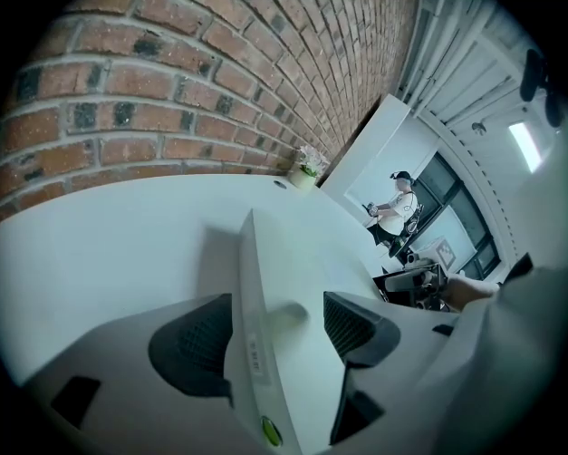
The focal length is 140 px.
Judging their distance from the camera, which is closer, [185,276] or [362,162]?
[185,276]

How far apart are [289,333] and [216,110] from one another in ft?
1.272

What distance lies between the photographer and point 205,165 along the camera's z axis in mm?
309

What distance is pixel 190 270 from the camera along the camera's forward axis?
0.144 metres

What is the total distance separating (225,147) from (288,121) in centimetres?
26.3

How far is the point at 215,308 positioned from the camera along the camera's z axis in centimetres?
6.4

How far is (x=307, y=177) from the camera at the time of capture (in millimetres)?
597

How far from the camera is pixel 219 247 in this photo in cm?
19.0

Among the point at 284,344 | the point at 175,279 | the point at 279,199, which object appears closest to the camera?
the point at 284,344

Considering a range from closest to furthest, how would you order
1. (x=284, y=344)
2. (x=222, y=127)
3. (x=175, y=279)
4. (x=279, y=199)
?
(x=284, y=344), (x=175, y=279), (x=222, y=127), (x=279, y=199)

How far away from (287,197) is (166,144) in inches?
14.80

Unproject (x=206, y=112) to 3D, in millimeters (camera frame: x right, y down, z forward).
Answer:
(-161, -240, 212)

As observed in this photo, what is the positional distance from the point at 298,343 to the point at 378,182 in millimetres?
2692

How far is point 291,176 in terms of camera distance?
635 millimetres

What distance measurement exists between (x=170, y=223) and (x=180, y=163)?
175 millimetres

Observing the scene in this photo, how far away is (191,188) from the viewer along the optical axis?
24.4 centimetres

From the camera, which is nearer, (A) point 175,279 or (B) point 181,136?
(A) point 175,279

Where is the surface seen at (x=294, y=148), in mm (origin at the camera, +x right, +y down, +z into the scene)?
(52, -376, 591)

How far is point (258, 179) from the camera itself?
452mm

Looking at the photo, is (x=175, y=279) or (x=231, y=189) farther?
(x=231, y=189)

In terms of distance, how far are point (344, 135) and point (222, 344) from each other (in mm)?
1404

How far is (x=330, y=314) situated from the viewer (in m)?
0.081

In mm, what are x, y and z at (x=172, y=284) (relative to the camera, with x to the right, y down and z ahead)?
(-125, 64, 121)
